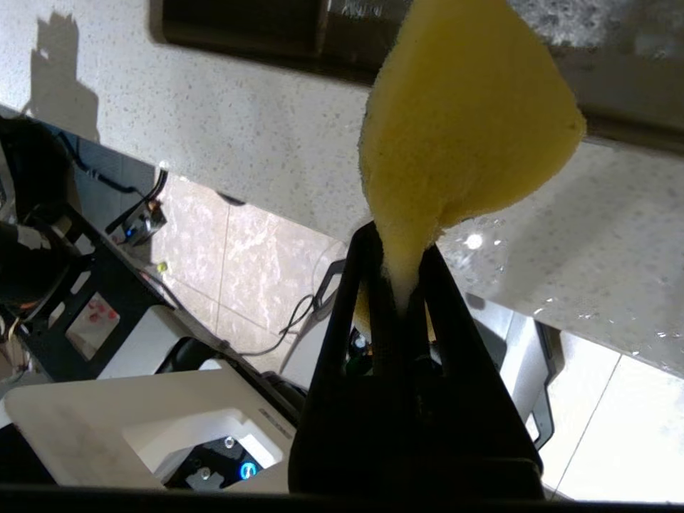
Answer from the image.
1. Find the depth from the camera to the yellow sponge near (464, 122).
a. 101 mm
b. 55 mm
a. 101 mm
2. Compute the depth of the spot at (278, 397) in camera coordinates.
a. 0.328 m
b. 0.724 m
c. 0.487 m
c. 0.487 m
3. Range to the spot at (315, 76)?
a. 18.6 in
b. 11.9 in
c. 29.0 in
b. 11.9 in
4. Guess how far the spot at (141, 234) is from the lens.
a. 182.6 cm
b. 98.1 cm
a. 182.6 cm
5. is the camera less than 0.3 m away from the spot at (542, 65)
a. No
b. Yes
b. Yes
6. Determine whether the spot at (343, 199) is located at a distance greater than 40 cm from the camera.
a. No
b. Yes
a. No
